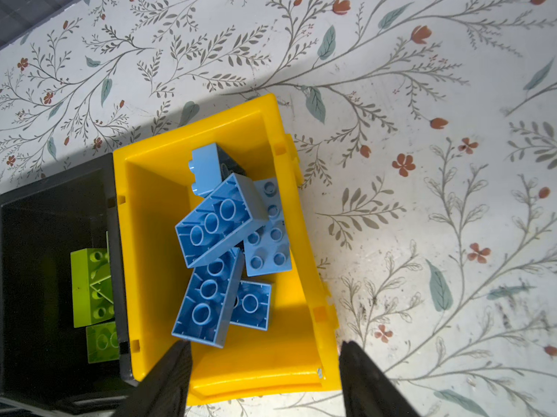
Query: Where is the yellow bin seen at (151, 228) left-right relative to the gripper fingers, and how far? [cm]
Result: Roughly 8.6 centimetres left for the yellow bin seen at (151, 228).
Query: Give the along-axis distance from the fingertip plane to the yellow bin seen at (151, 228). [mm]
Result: About 93 millimetres along the axis.
